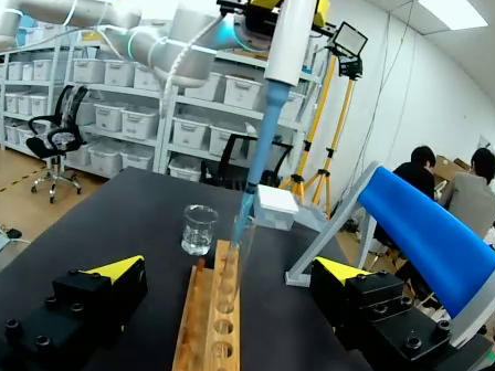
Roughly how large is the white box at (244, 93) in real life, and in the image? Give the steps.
Real size ≈ 25.2 cm
Endpoints: (225, 89), (257, 96)
Size in the image = sqrt((257 - 225)^2 + (96 - 89)^2) = 33 px
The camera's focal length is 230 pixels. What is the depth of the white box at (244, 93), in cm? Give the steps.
Depth = focal length * real size / size in the image = 230 * 25.2 / 33 = 175.6 cm
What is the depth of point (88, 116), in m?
1.917
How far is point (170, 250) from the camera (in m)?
0.441
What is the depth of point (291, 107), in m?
1.762
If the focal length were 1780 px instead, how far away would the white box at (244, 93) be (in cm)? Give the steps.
Depth = focal length * real size / size in the image = 1780 * 25.2 / 33 = 1359.3 cm
